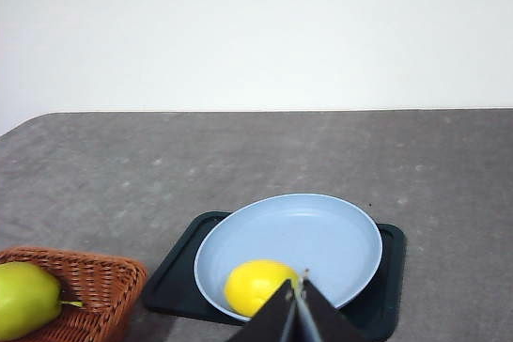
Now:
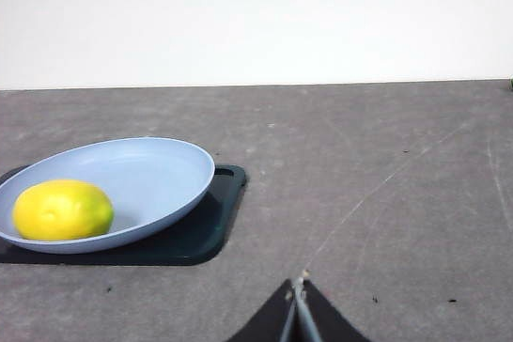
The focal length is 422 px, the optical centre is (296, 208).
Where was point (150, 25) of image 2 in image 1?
[296, 55]
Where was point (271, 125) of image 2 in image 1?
[418, 167]
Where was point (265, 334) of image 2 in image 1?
on the gripper
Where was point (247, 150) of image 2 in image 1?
[399, 202]
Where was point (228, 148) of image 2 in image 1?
[379, 198]
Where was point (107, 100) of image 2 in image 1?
[256, 127]
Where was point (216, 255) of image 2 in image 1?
[390, 336]
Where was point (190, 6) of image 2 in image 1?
[335, 36]
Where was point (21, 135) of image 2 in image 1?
[192, 171]
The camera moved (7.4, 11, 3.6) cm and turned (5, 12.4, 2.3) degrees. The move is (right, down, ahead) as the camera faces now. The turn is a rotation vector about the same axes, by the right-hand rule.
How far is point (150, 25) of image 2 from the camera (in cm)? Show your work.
Match in image 1: (296, 55)
Lens distortion: small
Without the rotation = (296, 55) rotated by (-5, -12.4, -2.3) degrees = (199, 94)
Shift in y = 94 - 25 = 69 px
Pixels from centre = 94 - 208 = -114 px
Depth = (focal length * move down - pixels from centre * move ahead) / shift = (422 * 11 - (-114) * 3.6) / 69 = (4642 - (-410.4)) / 69 = 5052.4 / 69 = 73.2 cm
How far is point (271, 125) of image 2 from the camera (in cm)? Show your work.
Match in image 1: (418, 167)
Lens distortion: small
Without the rotation = (418, 167) rotated by (-5, -12.4, -2.3) degrees = (322, 202)
Shift in y = 202 - 125 = 77 px
Pixels from centre = 202 - 208 = -6 px
Depth = (focal length * move down - pixels from centre * move ahead) / shift = (422 * 11 - (-6) * 3.6) / 77 = (4642 - (-21.6)) / 77 = 4663.6 / 77 = 60.6 cm
